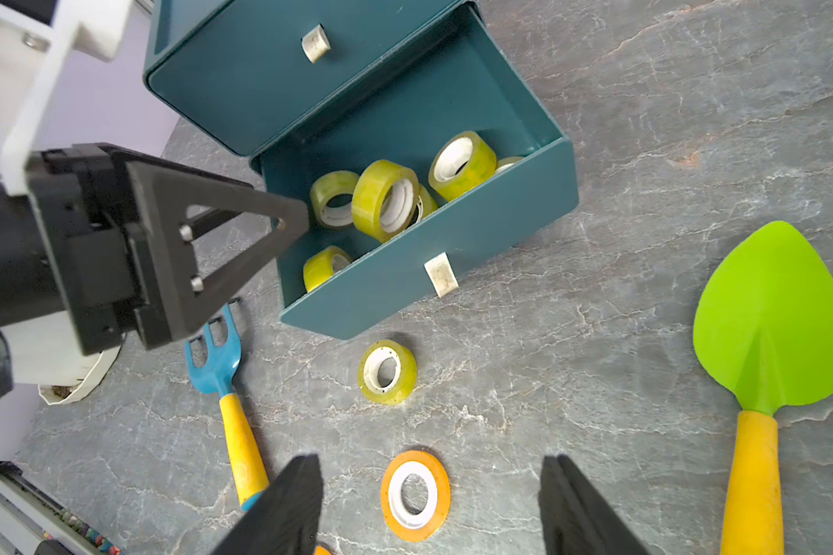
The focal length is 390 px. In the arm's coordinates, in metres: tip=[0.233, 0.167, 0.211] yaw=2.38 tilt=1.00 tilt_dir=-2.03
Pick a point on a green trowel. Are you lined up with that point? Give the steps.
Green trowel: pixel (772, 349)
Spot straight below the gripper: (553, 477)
Error right in the image ≈ 0.135 m
Error up in the image ≈ 0.064 m
Image right, in the arm's axes = (cos(yaw), sin(yaw)) = (cos(2.38), sin(2.38)) = (-0.724, 0.690)
Image up, in the arm's axes = (-sin(yaw), cos(yaw)) = (-0.690, -0.724)
Move = error right × image right + error up × image up = 0.135 × (-0.724, 0.690) + 0.064 × (-0.690, -0.724) = (-0.142, 0.047) m
Goal = tip + move = (0.233, 0.167) + (-0.142, 0.047) = (0.091, 0.214) m
Distance to move = √((-0.142)² + 0.047²) = 0.150 m
Lined up (within 0.02 m)? 0.150 ≥ 0.02, so no
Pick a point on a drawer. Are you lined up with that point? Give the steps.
Drawer: pixel (451, 89)
Spot straight below the gripper: (553, 477)
Error right in the image ≈ -0.027 m
Error up in the image ≈ 0.245 m
Image right, in the arm's axes = (cos(yaw), sin(yaw)) = (cos(2.38), sin(2.38)) = (-0.724, 0.690)
Image up, in the arm's axes = (-sin(yaw), cos(yaw)) = (-0.690, -0.724)
Move = error right × image right + error up × image up = -0.027 × (-0.724, 0.690) + 0.245 × (-0.690, -0.724) = (-0.150, -0.196) m
Goal = tip + move = (0.233, 0.167) + (-0.150, -0.196) = (0.083, -0.029) m
Distance to move = √((-0.150)² + (-0.196)²) = 0.247 m
Lined up (within 0.02 m)? 0.247 ≥ 0.02, so no
